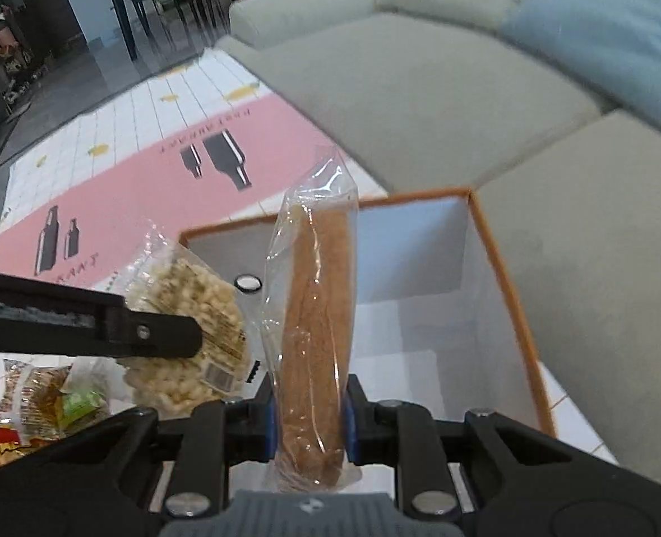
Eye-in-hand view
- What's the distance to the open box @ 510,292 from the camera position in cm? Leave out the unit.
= 21.9
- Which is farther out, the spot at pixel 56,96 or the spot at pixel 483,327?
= spot at pixel 56,96
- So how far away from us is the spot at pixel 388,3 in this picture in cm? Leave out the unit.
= 91.3
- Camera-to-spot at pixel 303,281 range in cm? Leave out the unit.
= 13.2
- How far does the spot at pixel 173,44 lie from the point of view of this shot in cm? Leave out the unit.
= 279.5
